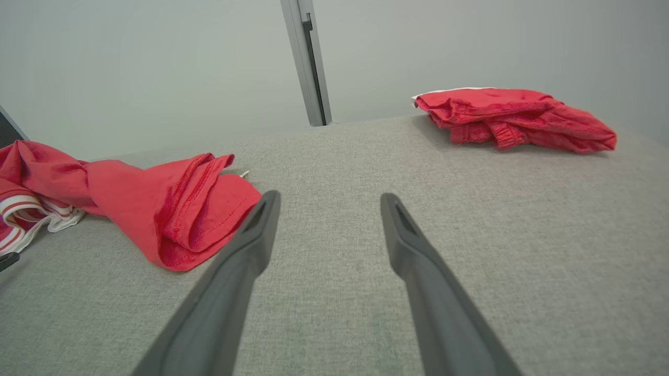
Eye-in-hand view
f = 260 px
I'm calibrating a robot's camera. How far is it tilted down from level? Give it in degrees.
Approx. 38°
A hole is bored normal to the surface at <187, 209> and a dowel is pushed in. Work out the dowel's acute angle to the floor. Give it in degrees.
Approx. 79°
